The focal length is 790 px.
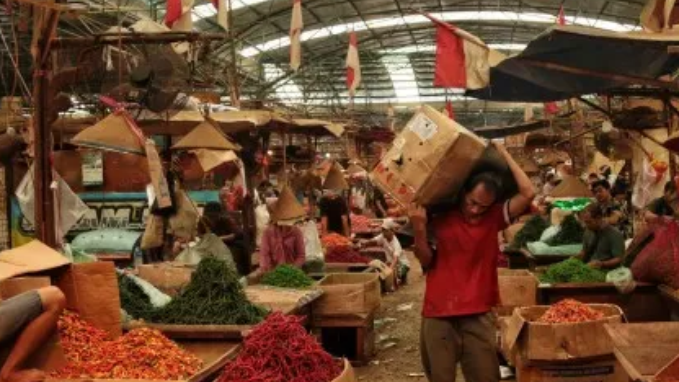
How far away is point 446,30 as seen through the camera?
6.62 m

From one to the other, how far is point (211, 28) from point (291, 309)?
63.5 feet

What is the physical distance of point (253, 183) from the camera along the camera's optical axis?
39.4ft

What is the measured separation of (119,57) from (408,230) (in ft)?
8.76

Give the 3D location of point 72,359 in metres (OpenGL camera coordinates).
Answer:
(-1.49, -0.96, -4.60)

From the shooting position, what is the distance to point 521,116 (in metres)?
42.2

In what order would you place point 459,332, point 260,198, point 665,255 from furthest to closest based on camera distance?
1. point 260,198
2. point 665,255
3. point 459,332

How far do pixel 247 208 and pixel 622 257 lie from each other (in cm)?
480

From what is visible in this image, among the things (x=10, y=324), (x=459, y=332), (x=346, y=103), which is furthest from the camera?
(x=346, y=103)

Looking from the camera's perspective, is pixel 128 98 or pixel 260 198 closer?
pixel 128 98

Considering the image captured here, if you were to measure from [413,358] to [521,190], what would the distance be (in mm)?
3754

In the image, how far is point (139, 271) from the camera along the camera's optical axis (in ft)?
24.6

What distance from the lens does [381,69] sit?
119 feet

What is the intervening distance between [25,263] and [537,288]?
477 cm

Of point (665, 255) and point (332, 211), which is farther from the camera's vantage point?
point (332, 211)

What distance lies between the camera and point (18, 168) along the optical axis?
946 centimetres

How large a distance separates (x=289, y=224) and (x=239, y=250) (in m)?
1.67

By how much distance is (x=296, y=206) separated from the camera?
882cm

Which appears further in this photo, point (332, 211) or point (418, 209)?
point (332, 211)

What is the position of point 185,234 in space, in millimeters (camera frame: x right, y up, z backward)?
(-1654, -477, -8782)

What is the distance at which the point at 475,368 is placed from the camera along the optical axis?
5123 mm

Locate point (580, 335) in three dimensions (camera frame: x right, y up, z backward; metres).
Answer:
(1.92, -1.15, -6.09)

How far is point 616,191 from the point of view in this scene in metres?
17.6
